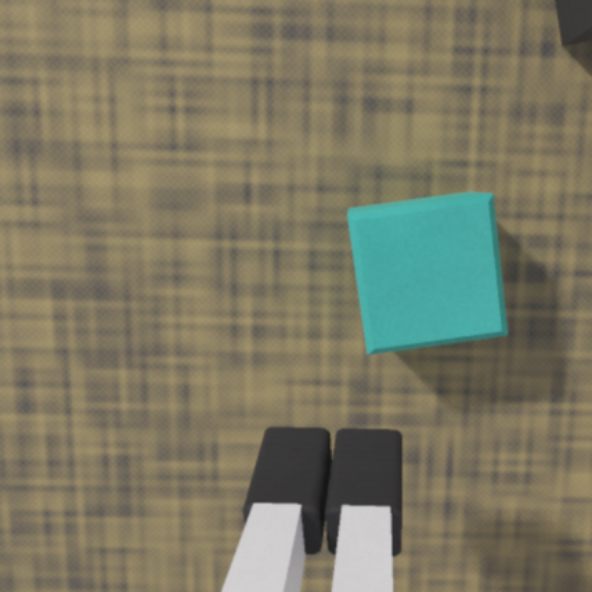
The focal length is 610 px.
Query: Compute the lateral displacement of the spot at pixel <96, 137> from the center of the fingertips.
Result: It comes to 0.06 meters left.
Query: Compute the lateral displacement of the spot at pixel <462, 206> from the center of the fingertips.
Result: It comes to 0.02 meters right.
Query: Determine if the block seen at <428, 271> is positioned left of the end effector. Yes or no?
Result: no
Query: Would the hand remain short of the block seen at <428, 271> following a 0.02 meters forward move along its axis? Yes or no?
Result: yes
